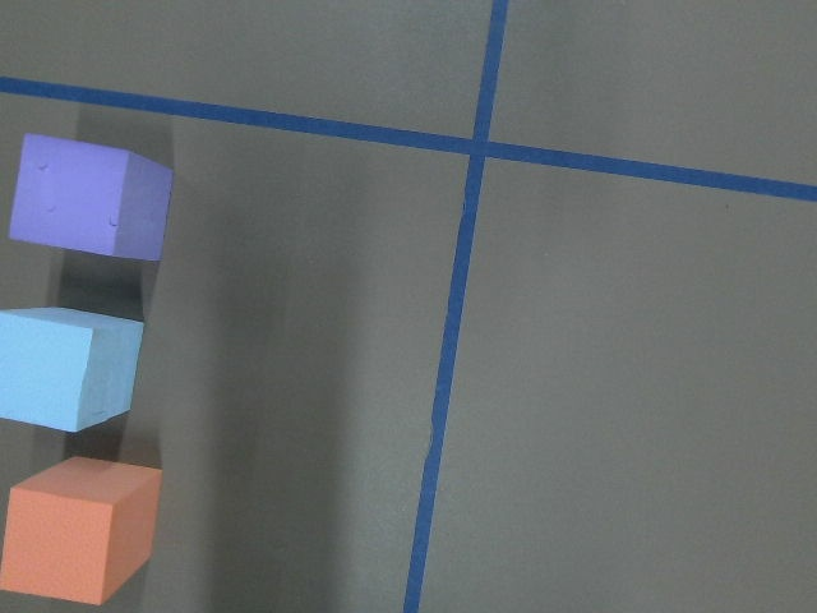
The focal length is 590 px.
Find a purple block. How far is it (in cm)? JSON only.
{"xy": [88, 197], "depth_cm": 32.8}
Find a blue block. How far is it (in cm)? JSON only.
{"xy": [68, 367], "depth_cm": 32.7}
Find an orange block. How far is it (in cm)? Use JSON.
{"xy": [78, 529], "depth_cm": 33.2}
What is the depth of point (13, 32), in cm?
38.7
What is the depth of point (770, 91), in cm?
37.7
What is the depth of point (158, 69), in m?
0.385
